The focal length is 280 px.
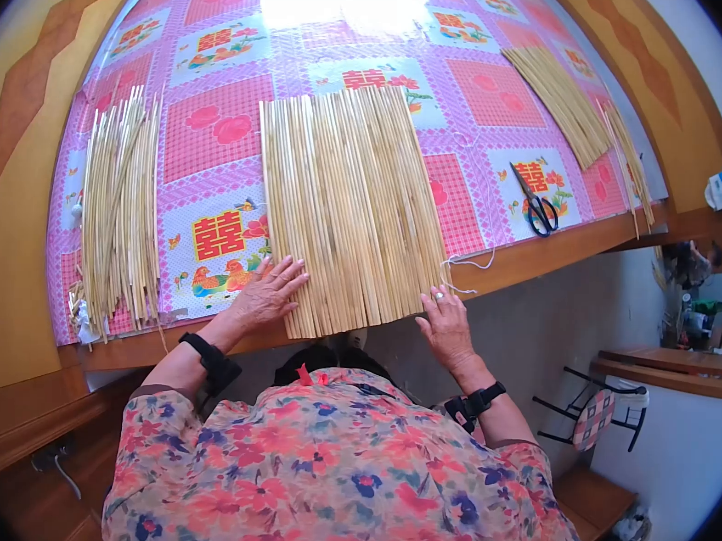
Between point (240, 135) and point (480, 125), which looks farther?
point (480, 125)

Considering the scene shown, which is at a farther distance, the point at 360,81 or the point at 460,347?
the point at 360,81

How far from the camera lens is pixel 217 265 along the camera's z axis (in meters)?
0.518

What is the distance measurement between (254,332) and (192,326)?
0.181 metres

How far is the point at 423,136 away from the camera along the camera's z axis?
0.586 meters

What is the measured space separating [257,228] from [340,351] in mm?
788

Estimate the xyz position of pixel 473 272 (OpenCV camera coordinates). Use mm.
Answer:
(244, 6, 580)

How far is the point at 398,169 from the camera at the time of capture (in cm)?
55.7

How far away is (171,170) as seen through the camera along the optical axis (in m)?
0.510

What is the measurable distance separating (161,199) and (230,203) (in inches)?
7.39

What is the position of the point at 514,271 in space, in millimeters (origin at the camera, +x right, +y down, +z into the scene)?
(350, 2, 580)

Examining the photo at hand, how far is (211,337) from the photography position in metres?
0.366

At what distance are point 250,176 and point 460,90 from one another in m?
0.573

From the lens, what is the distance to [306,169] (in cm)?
53.3

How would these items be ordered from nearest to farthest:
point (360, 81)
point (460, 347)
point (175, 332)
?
point (460, 347) → point (175, 332) → point (360, 81)

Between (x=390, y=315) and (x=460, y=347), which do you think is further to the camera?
(x=390, y=315)

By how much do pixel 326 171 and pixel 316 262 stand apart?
0.607 feet

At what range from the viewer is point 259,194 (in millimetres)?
530

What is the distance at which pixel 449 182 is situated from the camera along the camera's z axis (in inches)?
23.17

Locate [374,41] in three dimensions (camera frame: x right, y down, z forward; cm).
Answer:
(4.2, -62.6, 58.6)

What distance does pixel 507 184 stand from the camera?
607mm

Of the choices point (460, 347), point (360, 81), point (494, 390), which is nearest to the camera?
point (494, 390)

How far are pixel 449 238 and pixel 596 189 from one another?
634 mm
